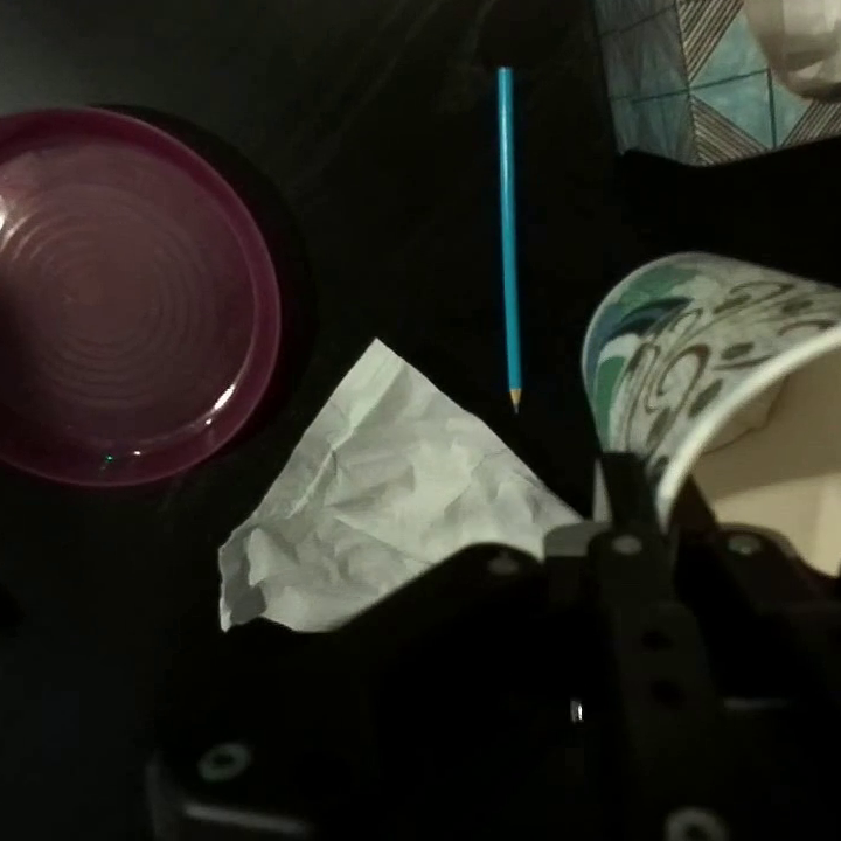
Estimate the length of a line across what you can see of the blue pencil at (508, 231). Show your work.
Physical size ≈ 17.2 cm
Endpoints: (504, 65), (514, 411)
Apparent size = √((514 − 504)² + (411 − 65)²) = 346 px
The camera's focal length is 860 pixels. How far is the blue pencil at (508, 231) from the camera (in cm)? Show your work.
Depth = focal length × physical size / apparent size = 860 × 17.2 / 346 = 42.8 cm
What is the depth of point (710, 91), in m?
0.298
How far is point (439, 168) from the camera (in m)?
0.424
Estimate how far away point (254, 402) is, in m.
0.434
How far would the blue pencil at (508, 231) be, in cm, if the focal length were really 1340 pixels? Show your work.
Depth = focal length × physical size / apparent size = 1340 × 17.2 / 346 = 66.6 cm
